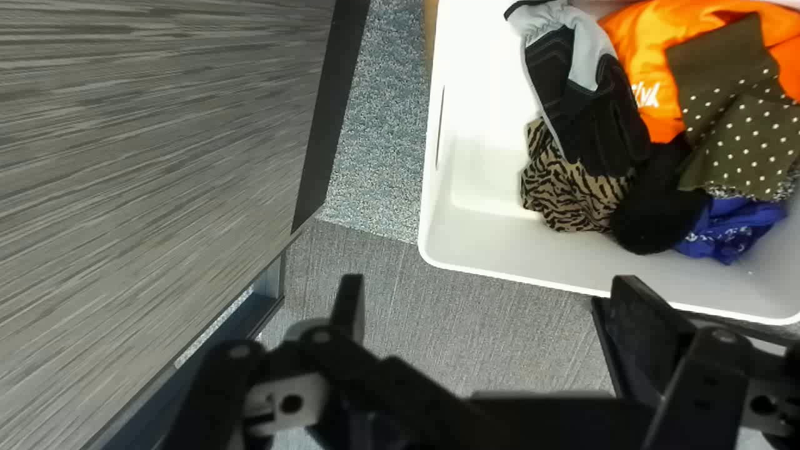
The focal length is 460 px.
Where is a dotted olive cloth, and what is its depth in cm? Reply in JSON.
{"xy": [740, 111], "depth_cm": 43.9}
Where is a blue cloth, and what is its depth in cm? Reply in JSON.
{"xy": [737, 219], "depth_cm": 50.2}
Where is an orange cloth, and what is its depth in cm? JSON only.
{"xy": [657, 24], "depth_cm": 45.2}
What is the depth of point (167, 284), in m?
0.721
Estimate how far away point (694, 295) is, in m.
0.479
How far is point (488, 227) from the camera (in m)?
0.596
